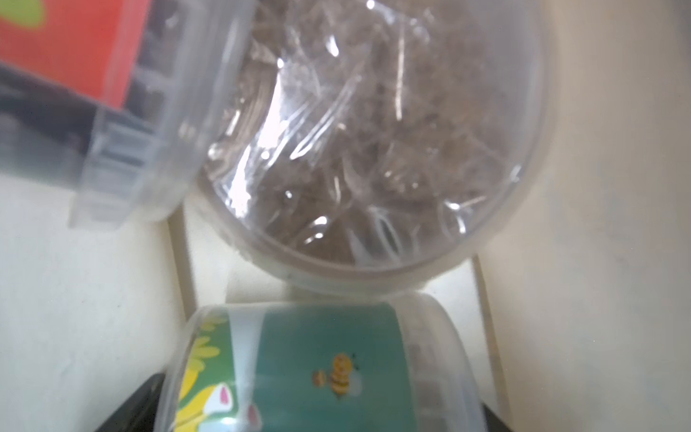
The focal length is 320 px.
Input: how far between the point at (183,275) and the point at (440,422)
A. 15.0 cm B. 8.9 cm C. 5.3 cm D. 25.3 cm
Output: B
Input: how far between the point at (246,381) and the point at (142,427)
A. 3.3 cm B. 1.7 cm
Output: A
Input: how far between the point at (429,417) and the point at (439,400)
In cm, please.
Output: 0.5 cm
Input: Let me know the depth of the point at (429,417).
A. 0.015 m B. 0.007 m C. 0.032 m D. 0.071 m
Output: D
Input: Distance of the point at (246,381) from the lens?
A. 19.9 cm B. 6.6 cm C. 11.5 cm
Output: B
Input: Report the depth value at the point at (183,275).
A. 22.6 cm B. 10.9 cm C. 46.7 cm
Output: B
